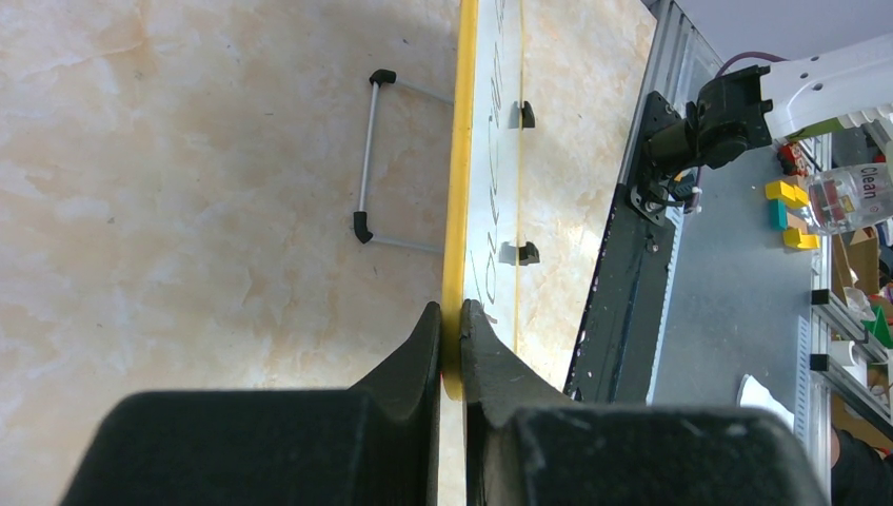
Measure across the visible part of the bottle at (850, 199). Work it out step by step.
Physical size: about 11.3 cm
Endpoints: (846, 166), (855, 229)
Apparent size = sqrt((855 - 846)^2 + (229 - 166)^2) = 64 px
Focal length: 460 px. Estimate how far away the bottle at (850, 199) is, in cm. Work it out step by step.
Distance from the camera = focal length * physical size / apparent size = 460 * 11.3 / 64 = 81.2 cm
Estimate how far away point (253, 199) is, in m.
0.327
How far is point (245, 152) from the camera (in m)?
0.330
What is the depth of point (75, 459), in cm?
25.1
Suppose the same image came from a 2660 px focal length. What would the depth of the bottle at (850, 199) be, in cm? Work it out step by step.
Distance from the camera = focal length * physical size / apparent size = 2660 * 11.3 / 64 = 469.7 cm
